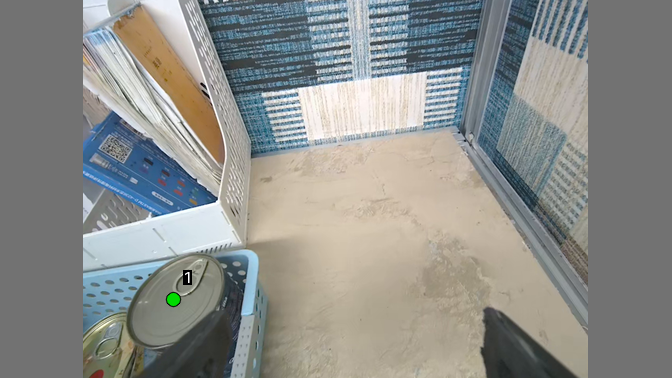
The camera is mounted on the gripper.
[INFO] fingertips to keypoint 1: 0.204 m
